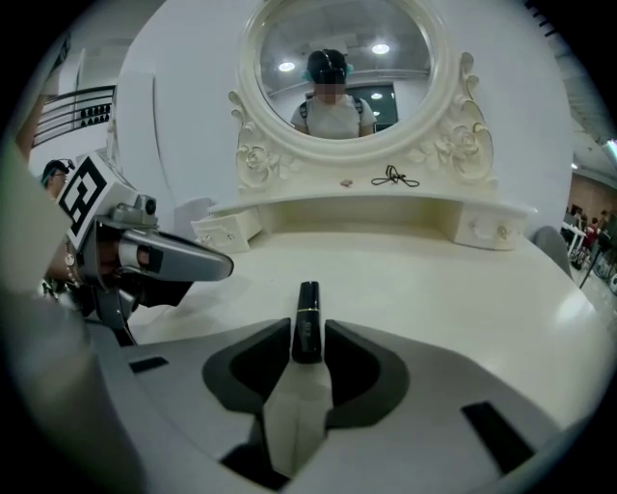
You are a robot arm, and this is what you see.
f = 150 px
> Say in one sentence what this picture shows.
A gripper's jaws are around a small black tube at a cream-coloured vanity table with an ornate mirror.
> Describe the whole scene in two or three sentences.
A wide-angle view looks past gripper jaws with black pads onto a glossy cream vanity table with small drawers, carved flowers and a mirror reflecting a person in dark headgear and a light top. A second gripper with a black-and-white marker cube is at the left, and a dark cord lies on the shelf beneath the mirror. Other people are visible in the background on both sides of the large indoor space.
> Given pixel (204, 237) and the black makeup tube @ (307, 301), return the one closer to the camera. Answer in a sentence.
The black makeup tube @ (307, 301) is in front.
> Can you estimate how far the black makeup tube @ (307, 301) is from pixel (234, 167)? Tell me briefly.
roughly 52.9 cm
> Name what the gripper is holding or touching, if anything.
A small black tube with a gold band
